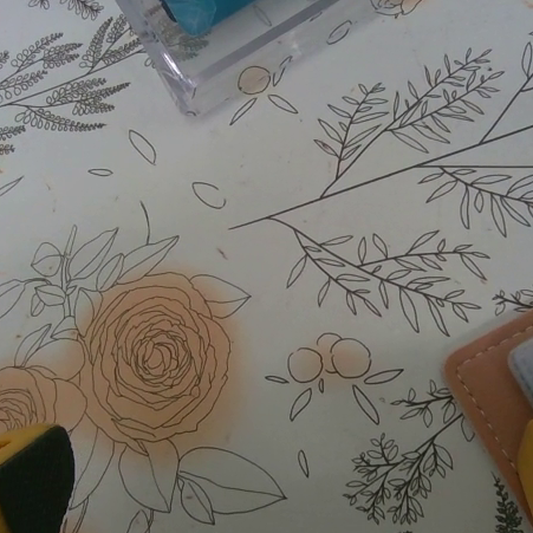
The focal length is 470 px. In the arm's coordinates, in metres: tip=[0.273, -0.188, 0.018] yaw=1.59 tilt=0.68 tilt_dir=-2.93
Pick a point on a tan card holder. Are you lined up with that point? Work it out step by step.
Tan card holder: pixel (482, 383)
Spot straight below the gripper: (302, 437)
Error right in the image ≈ 0.039 m
Error up in the image ≈ 0.012 m
Image right, in the arm's axes = (cos(yaw), sin(yaw)) = (cos(1.59), sin(1.59)) = (-0.019, 1.000)
Image up, in the arm's axes = (-sin(yaw), cos(yaw)) = (-1.000, -0.019)
Move = error right × image right + error up × image up = 0.039 × (-0.019, 1.000) + 0.012 × (-1.000, -0.019) = (-0.013, 0.039) m
New position = tip + move = (0.273, -0.188) + (-0.013, 0.039) = (0.260, -0.149) m
Distance to move = √((-0.013)² + 0.039²) = 0.041 m
Lined up (within 0.02 m)? 0.041 ≥ 0.02, so no
